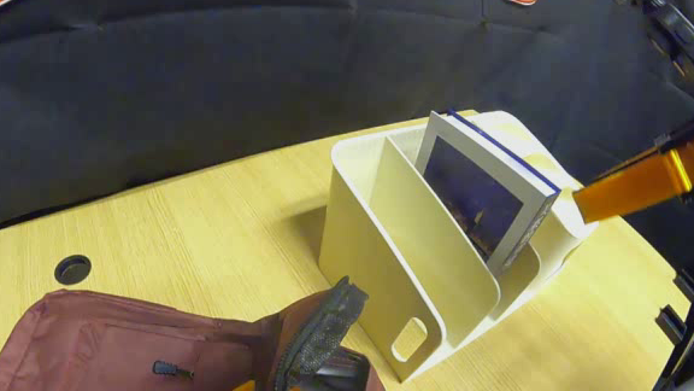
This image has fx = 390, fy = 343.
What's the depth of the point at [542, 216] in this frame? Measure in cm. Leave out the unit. 35.1
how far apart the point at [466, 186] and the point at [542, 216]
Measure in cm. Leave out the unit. 9.3
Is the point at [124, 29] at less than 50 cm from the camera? yes
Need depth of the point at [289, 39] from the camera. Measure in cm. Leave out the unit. 50.2
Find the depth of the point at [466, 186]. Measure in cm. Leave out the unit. 41.0
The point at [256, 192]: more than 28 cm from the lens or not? yes
